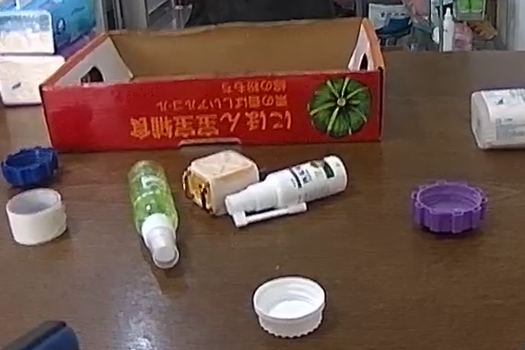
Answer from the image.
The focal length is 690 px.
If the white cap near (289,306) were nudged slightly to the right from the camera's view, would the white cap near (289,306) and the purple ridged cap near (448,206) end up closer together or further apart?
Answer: Closer together
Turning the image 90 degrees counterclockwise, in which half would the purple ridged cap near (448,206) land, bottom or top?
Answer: Top
